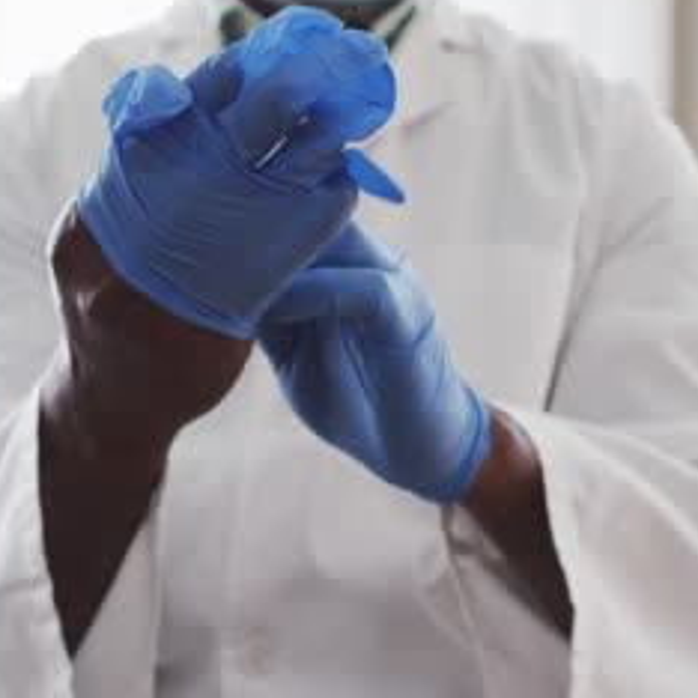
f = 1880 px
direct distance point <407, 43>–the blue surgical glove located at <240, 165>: 16.1 in
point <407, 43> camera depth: 44.9 in
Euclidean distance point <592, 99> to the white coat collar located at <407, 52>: 4.6 in
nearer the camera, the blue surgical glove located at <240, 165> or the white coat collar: the blue surgical glove
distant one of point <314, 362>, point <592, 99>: point <592, 99>
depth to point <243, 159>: 29.7 in
